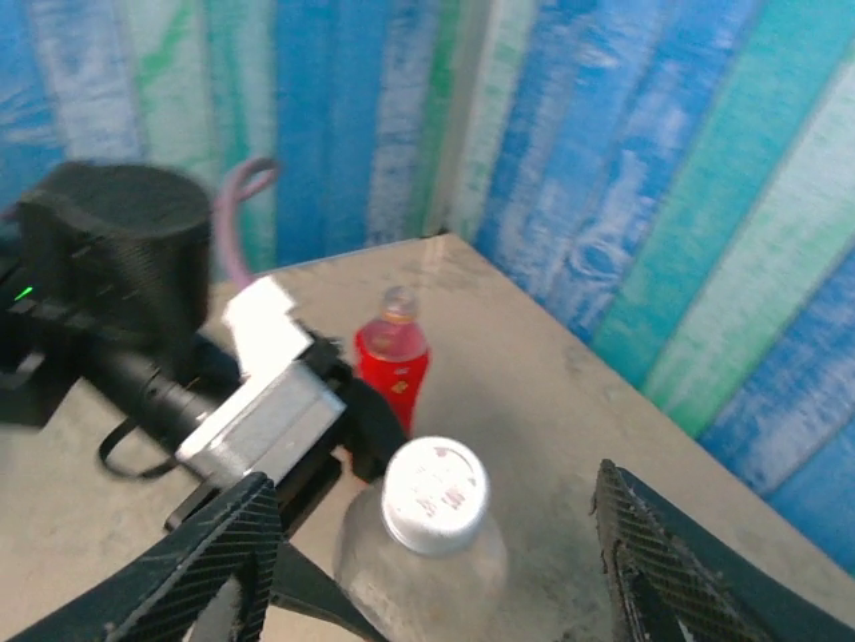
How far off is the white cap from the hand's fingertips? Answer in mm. 53mm
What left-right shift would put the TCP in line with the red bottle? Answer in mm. left by 33mm
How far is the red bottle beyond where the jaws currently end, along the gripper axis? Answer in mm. 288mm
